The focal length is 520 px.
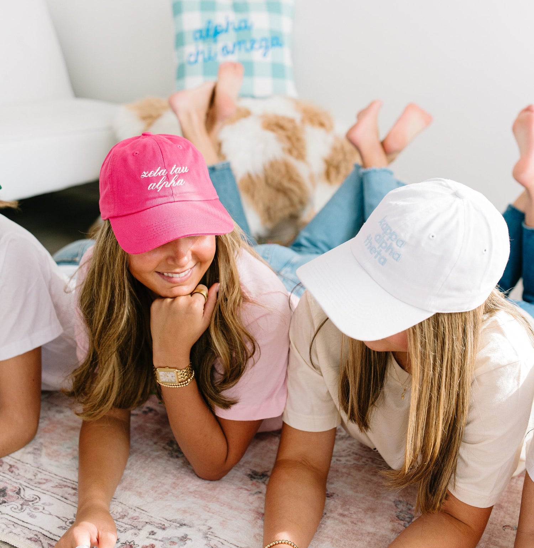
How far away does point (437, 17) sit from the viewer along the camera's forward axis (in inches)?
62.4

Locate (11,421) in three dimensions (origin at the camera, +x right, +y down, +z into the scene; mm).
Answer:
(-460, 266, 938)

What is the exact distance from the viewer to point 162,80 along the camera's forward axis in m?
2.07

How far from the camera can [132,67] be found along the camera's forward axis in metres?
2.10

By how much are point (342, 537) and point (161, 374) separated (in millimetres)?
377

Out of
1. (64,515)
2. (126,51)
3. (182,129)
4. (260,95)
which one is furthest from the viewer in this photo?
(126,51)

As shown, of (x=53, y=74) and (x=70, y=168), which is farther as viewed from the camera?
(x=53, y=74)

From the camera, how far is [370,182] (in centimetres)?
131

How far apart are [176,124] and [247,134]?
0.22 meters

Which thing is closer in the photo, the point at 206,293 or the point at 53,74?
the point at 206,293

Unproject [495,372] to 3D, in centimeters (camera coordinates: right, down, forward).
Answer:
(29, 13, 66)

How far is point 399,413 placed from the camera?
80 cm

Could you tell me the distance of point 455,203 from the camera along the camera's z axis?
61 centimetres

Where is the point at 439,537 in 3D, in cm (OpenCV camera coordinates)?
(23, 35, 70)

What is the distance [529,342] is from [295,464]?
40 cm

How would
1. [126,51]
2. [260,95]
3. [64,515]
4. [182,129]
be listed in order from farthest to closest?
[126,51] → [260,95] → [182,129] → [64,515]

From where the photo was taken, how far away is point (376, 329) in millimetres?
602

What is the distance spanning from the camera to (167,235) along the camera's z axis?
0.71m

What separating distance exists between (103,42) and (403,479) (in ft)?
6.59

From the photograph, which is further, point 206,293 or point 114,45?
point 114,45

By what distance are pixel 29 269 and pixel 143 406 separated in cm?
38

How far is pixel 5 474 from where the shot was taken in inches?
36.1

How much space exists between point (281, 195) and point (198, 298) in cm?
78
